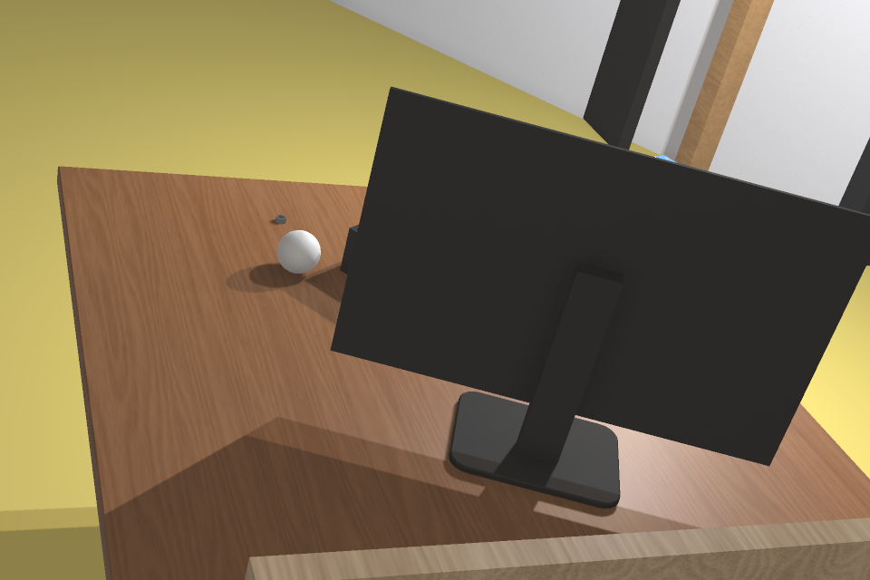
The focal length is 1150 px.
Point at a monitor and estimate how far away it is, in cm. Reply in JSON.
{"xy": [588, 294], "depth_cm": 134.1}
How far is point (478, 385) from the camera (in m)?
1.450
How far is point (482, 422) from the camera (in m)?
1.499
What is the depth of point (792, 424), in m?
1.696
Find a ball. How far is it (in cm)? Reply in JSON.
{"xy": [298, 252], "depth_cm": 169.3}
